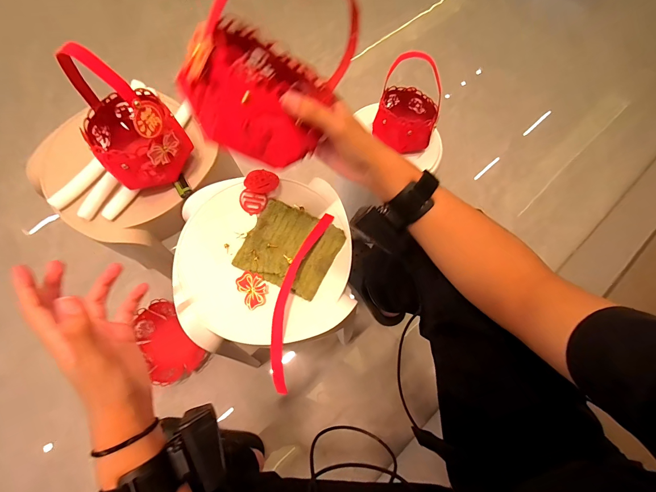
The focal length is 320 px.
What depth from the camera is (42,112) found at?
1074 mm

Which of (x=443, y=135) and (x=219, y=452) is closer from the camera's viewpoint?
(x=219, y=452)

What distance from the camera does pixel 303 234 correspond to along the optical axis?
466mm

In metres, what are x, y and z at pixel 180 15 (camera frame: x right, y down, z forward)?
(-0.603, -0.943, 1.293)

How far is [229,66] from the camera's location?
25.5cm

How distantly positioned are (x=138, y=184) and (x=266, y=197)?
0.579ft

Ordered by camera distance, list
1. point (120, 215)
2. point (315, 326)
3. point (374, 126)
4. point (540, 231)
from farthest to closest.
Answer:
point (540, 231) > point (374, 126) > point (120, 215) > point (315, 326)

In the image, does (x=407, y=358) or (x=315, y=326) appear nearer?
(x=315, y=326)

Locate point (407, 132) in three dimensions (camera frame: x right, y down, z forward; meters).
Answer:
(0.155, -0.221, 0.614)

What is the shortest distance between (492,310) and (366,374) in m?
0.569

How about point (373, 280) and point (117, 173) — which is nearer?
point (117, 173)

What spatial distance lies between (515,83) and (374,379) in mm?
1087

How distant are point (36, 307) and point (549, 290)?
466mm

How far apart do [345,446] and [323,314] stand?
0.514m

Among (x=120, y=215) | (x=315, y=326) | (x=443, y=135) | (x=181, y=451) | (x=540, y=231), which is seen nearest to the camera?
(x=181, y=451)

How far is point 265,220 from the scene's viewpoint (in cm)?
47.0

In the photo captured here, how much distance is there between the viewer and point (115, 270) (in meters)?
0.321

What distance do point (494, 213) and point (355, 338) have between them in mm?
642

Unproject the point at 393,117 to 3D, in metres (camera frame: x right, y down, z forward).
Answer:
(0.125, -0.246, 0.608)

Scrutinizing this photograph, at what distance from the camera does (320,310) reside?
1.416 feet

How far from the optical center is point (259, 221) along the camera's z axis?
0.470m

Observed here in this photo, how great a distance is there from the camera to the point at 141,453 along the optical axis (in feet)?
0.873

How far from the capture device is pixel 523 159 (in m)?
1.064
